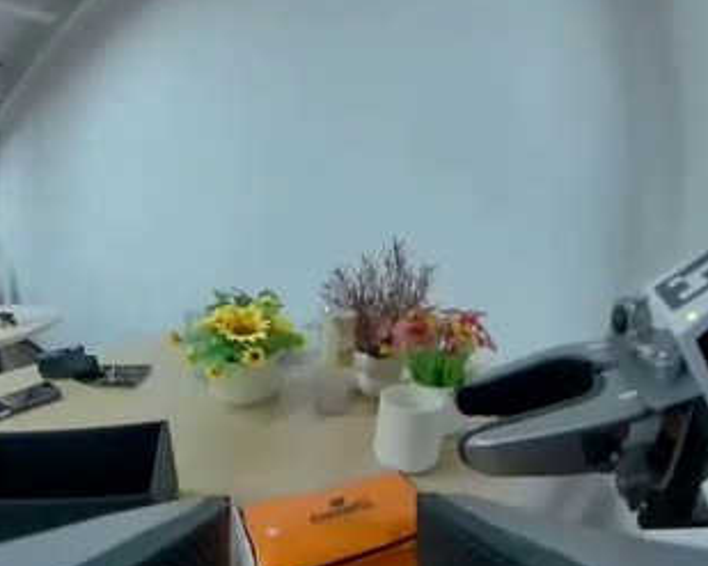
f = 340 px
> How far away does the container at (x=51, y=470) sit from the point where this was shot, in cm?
Approximately 25.3 cm
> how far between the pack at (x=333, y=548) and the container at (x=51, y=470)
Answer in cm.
Approximately 31.7 cm
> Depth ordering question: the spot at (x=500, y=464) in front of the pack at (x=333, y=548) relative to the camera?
Yes
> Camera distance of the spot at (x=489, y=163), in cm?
Approximately 90.5 cm
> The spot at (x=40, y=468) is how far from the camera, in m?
Approximately 0.248 m
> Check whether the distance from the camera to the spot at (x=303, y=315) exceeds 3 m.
No
